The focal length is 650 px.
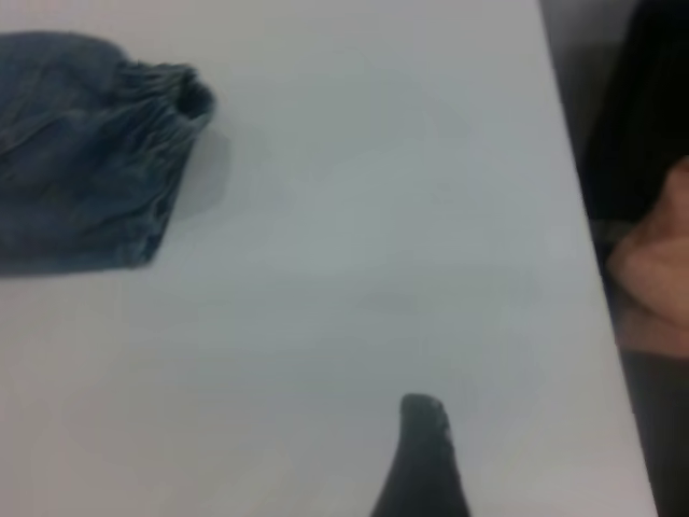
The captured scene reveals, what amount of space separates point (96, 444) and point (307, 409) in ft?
0.425

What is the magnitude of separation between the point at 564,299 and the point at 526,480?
0.126 m

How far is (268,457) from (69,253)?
0.200m

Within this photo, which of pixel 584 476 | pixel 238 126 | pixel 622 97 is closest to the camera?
pixel 584 476

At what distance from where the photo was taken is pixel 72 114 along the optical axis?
16.47 inches

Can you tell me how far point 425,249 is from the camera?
465mm

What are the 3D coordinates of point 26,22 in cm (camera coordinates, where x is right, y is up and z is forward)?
(-29.1, 22.5, 61.5)

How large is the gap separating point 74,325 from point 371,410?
0.208 metres

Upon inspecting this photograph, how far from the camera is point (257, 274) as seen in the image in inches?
18.08

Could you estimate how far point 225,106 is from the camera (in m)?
0.546

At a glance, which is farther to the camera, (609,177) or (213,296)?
(609,177)

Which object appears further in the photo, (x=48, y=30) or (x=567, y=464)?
(x=48, y=30)

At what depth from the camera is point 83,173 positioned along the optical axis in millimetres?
426

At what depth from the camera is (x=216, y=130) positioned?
53.2 cm

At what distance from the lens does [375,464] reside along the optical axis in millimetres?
389

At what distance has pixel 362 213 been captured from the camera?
1.586 feet

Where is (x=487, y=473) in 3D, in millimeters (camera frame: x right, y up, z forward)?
(87, -122, 385)

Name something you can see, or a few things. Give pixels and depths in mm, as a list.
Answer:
- waistband (163,108): 422 mm
